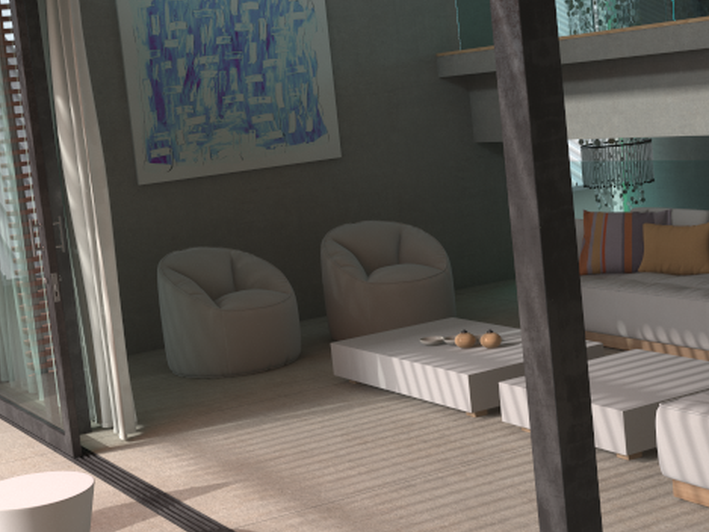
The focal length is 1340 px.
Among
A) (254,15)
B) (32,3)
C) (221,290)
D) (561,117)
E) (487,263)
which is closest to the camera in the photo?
(561,117)

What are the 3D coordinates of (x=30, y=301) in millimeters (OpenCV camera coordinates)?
(-1789, 196, 7317)

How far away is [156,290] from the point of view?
32.3 ft

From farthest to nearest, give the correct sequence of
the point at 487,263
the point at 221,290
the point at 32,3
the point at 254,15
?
1. the point at 487,263
2. the point at 254,15
3. the point at 221,290
4. the point at 32,3

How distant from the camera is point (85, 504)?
5069mm

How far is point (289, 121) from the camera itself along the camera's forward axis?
33.8 ft

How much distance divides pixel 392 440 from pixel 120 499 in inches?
54.9

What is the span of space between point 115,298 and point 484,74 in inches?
186

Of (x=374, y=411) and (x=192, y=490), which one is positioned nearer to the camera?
(x=192, y=490)

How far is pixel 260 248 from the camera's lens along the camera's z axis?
10271mm

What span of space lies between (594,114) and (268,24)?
8.34 ft

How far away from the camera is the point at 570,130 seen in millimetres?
10140

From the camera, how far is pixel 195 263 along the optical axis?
9.05 m

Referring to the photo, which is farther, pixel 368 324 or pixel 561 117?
pixel 368 324

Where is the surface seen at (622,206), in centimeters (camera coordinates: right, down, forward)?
(209, -47, 1054)

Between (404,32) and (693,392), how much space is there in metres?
5.41

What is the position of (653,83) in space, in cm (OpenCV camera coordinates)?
(206, -126, 930)

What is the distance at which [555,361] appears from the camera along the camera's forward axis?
3.59 meters

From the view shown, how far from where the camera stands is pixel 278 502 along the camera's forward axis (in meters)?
5.92

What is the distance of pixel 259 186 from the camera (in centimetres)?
1023

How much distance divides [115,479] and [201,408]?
4.52 ft

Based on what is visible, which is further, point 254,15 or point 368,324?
point 254,15

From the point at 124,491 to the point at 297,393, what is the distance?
72.8 inches
